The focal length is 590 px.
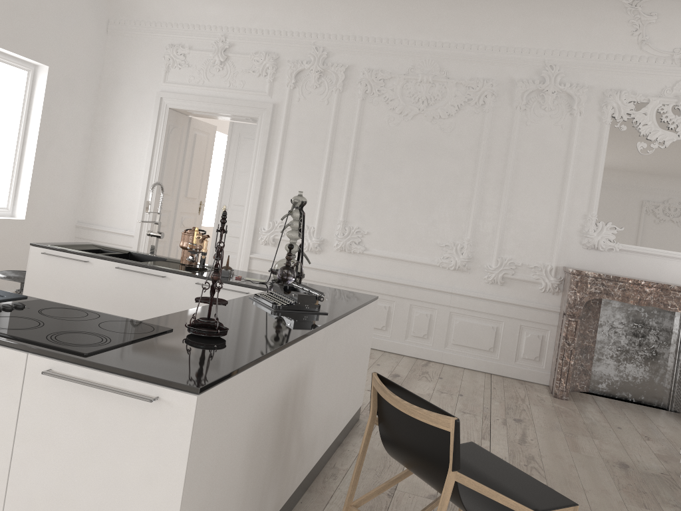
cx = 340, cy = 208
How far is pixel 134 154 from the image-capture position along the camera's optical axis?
24.3 feet

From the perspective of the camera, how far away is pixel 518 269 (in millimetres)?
6184

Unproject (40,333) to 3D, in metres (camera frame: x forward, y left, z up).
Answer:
(1.93, 0.99, -0.41)

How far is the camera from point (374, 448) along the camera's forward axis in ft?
12.1

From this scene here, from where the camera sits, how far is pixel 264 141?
6925 mm

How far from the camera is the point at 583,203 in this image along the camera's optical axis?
605cm

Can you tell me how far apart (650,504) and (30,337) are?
11.6 feet

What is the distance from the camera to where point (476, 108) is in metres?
6.37

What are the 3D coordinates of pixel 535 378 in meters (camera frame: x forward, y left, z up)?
(6.07, -2.01, -1.75)

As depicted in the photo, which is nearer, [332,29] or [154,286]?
[154,286]

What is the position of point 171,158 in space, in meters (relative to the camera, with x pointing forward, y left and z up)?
(7.59, 2.18, 0.65)

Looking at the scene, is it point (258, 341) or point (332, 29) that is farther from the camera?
point (332, 29)

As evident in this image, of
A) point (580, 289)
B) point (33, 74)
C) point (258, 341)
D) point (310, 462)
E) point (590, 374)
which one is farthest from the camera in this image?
point (33, 74)

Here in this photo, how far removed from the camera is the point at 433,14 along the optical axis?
20.9 feet

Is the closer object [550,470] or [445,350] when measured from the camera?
[550,470]

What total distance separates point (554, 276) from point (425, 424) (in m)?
4.24

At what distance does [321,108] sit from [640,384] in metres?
4.47

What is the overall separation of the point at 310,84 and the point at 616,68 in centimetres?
328

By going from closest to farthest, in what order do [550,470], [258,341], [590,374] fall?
[258,341]
[550,470]
[590,374]

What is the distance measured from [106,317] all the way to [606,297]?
473 centimetres

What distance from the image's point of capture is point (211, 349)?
6.80 ft

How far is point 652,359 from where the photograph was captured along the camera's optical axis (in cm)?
592

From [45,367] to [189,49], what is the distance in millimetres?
6071
